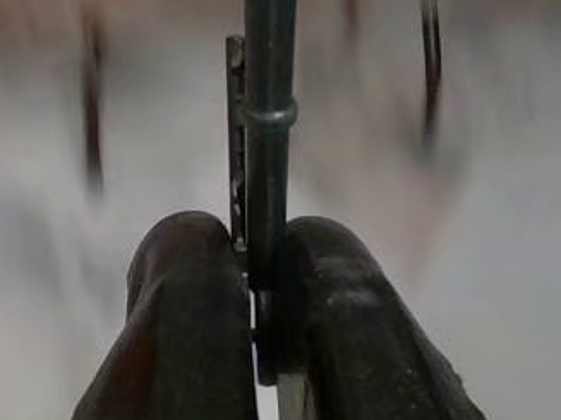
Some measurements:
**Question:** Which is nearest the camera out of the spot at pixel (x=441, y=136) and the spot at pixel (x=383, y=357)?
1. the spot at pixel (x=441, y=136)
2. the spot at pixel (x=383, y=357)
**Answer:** 2. the spot at pixel (x=383, y=357)

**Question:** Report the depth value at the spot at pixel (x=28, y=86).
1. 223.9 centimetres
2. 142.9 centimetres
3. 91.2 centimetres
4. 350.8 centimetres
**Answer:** 3. 91.2 centimetres

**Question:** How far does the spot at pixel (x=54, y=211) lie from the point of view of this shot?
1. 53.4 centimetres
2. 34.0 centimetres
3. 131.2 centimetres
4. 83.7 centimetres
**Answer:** 4. 83.7 centimetres

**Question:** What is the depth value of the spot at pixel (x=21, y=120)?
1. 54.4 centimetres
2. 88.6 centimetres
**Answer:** 2. 88.6 centimetres

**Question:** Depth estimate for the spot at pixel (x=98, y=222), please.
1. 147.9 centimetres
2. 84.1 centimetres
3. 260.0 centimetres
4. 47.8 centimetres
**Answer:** 2. 84.1 centimetres

